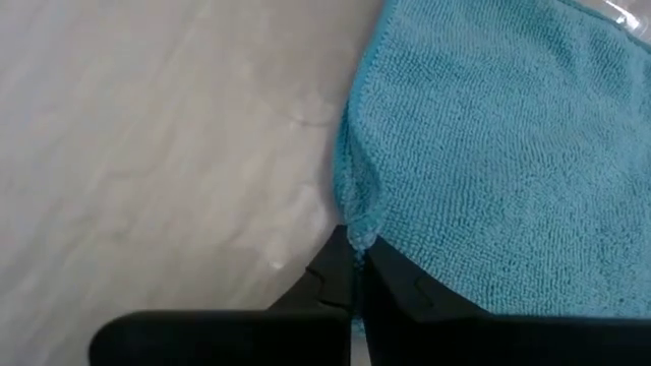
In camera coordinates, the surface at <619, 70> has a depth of 0.16 meters.
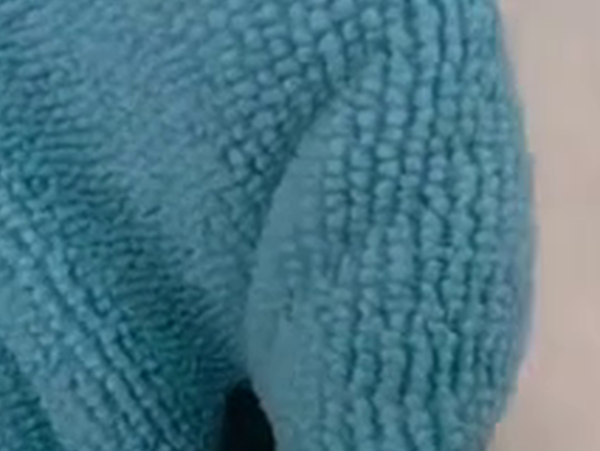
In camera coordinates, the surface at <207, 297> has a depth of 0.10 meters.
